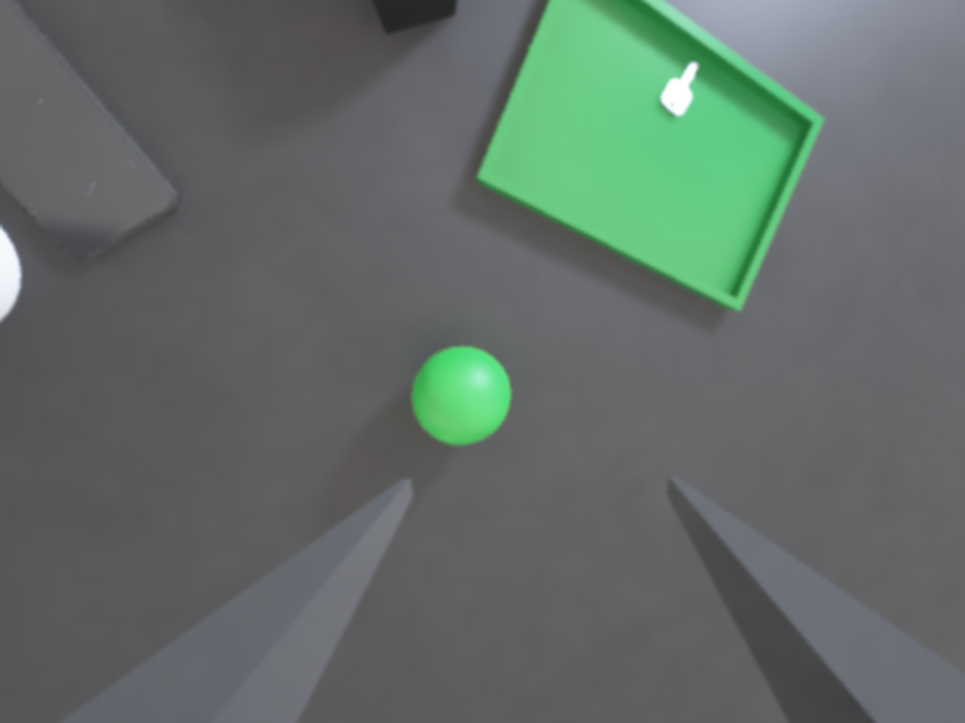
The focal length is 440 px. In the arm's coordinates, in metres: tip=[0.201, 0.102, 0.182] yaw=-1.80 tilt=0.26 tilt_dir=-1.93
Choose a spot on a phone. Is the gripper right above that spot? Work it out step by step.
Phone: pixel (48, 127)
Spot straight below the gripper: (488, 397)
Offset right in the picture ≈ -0.236 m
Offset up in the picture ≈ 0.163 m
Picture right, in the arm's axes = (cos(yaw), sin(yaw)) = (cos(-1.80), sin(-1.80)) = (-0.227, -0.974)
Picture up, in the arm's axes = (-sin(yaw), cos(yaw)) = (0.974, -0.227)
Move = offset right × picture right + offset up × picture up = -0.236 × (-0.227, -0.974) + 0.163 × (0.974, -0.227) = (0.212, 0.193) m
Goal = tip + move = (0.201, 0.102) + (0.212, 0.193) = (0.413, 0.295) m
Length of the move = √(0.212² + 0.193²) = 0.287 m
Lined up (within 0.02 m)? 0.287 ≥ 0.02, so no
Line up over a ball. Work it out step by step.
Ball: pixel (462, 396)
Spot straight below the gripper: (488, 397)
Offset right in the picture ≈ -0.017 m
Offset up in the picture ≈ 0.003 m
Picture right, in the arm's axes = (cos(yaw), sin(yaw)) = (cos(-1.80), sin(-1.80)) = (-0.227, -0.974)
Picture up, in the arm's axes = (-sin(yaw), cos(yaw)) = (0.974, -0.227)
Move = offset right × picture right + offset up × picture up = -0.017 × (-0.227, -0.974) + 0.003 × (0.974, -0.227) = (0.007, 0.016) m
Goal = tip + move = (0.201, 0.102) + (0.007, 0.016) = (0.208, 0.118) m
Length of the move = √(0.007² + 0.016²) = 0.017 m
Lined up before the move (within 0.02 m)? 0.017 < 0.02, so yes
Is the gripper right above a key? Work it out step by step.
Key: pixel (679, 93)
Spot straight below the gripper: (488, 397)
Offset right in the picture ≈ 0.164 m
Offset up in the picture ≈ 0.215 m
Picture right, in the arm's axes = (cos(yaw), sin(yaw)) = (cos(-1.80), sin(-1.80)) = (-0.227, -0.974)
Picture up, in the arm's axes = (-sin(yaw), cos(yaw)) = (0.974, -0.227)
Move = offset right × picture right + offset up × picture up = 0.164 × (-0.227, -0.974) + 0.215 × (0.974, -0.227) = (0.172, -0.209) m
Goal = tip + move = (0.201, 0.102) + (0.172, -0.209) = (0.373, -0.107) m
Length of the move = √(0.172² + (-0.209)²) = 0.271 m
Lined up (within 0.02 m)? 0.271 ≥ 0.02, so no
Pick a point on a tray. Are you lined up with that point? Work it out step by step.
Tray: pixel (638, 154)
Spot straight below the gripper: (488, 397)
Offset right in the picture ≈ 0.132 m
Offset up in the picture ≈ 0.168 m
Picture right, in the arm's axes = (cos(yaw), sin(yaw)) = (cos(-1.80), sin(-1.80)) = (-0.227, -0.974)
Picture up, in the arm's axes = (-sin(yaw), cos(yaw)) = (0.974, -0.227)
Move = offset right × picture right + offset up × picture up = 0.132 × (-0.227, -0.974) + 0.168 × (0.974, -0.227) = (0.134, -0.167) m
Goal = tip + move = (0.201, 0.102) + (0.134, -0.167) = (0.335, -0.065) m
Length of the move = √(0.134² + (-0.167)²) = 0.214 m
Lined up (within 0.02 m)? 0.214 ≥ 0.02, so no
